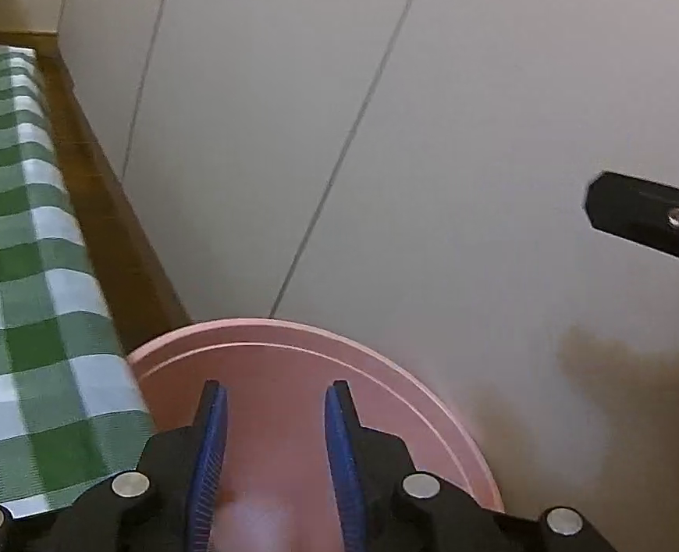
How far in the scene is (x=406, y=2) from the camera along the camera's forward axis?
11.56 inches

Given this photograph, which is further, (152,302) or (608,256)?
(152,302)

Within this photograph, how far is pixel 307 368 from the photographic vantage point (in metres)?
0.33

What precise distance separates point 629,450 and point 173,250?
22.05 inches

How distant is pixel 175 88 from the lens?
56.3 centimetres

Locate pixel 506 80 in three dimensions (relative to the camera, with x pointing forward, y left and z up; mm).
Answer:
(255, -101, 114)

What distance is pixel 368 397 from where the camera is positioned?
32.8 centimetres

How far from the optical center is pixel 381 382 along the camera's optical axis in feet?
1.07

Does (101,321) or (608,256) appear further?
(608,256)

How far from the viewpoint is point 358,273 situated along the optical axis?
36.6 cm

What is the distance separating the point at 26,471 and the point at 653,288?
29.3 cm

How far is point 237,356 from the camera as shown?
11.90 inches

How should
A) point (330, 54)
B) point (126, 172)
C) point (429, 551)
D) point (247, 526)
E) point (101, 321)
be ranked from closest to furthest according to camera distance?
1. point (429, 551)
2. point (101, 321)
3. point (330, 54)
4. point (247, 526)
5. point (126, 172)

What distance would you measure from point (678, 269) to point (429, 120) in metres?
0.18

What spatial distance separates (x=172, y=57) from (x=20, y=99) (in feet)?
0.93

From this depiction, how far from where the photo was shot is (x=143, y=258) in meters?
0.70

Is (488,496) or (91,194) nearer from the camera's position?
(488,496)

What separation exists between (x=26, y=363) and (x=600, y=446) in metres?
0.30

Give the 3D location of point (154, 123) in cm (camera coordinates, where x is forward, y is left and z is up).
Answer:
(62.0, 25.7, 21.8)

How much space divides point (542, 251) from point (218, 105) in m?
0.38

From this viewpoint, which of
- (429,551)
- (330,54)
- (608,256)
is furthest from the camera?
(330,54)

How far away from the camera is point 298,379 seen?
1.075 ft

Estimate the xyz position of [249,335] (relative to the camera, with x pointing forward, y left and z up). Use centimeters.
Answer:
(30.1, 5.7, -3.8)
